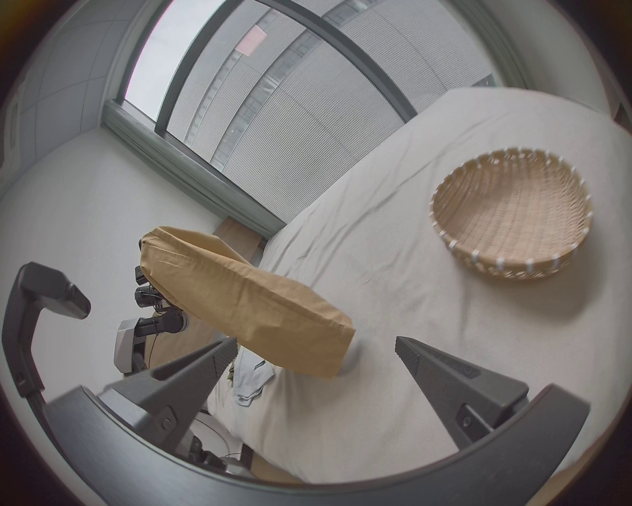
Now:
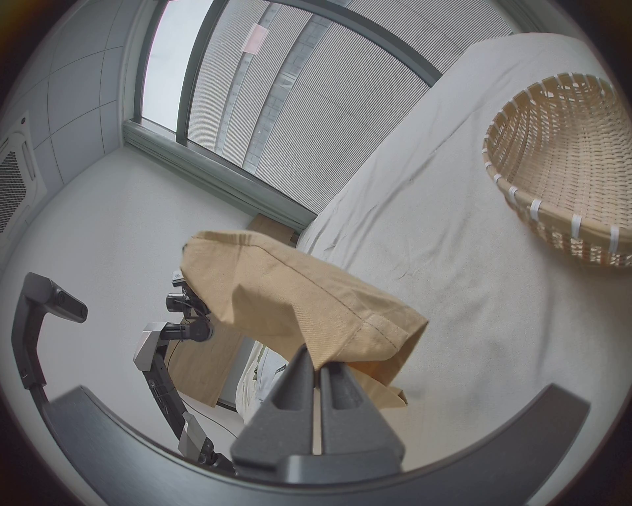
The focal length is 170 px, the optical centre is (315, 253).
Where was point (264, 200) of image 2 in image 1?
[236, 203]
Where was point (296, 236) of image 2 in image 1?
[264, 242]
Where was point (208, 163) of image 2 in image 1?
[184, 159]
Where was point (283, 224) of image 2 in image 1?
[251, 230]
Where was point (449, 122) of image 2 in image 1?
[414, 163]
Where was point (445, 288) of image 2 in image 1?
[398, 290]
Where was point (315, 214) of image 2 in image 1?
[284, 223]
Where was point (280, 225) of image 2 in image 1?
[249, 231]
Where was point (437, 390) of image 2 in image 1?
[397, 356]
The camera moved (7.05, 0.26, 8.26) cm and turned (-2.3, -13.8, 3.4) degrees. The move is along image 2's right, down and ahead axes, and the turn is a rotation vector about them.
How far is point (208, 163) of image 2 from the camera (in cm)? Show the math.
Match in image 1: (184, 159)
Lens distortion: too large to triangulate
Estimated depth: about 123.4 cm
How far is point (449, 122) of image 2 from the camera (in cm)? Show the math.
Match in image 1: (414, 163)
Lens distortion: too large to triangulate
Estimated depth: about 33.5 cm
